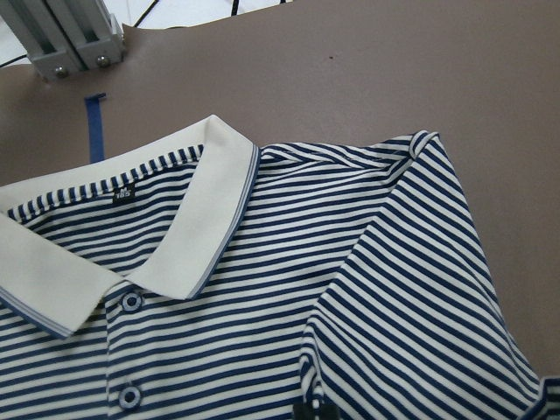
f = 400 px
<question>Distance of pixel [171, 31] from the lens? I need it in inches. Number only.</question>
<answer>13.4</answer>
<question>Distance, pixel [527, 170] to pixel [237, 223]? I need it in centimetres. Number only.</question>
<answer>18.7</answer>
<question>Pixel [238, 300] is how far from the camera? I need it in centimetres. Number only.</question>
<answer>22.6</answer>
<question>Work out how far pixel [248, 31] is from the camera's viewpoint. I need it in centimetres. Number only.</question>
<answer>33.8</answer>
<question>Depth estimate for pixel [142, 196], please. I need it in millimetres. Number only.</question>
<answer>260</answer>
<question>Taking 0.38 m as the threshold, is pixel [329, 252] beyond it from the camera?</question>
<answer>No.</answer>
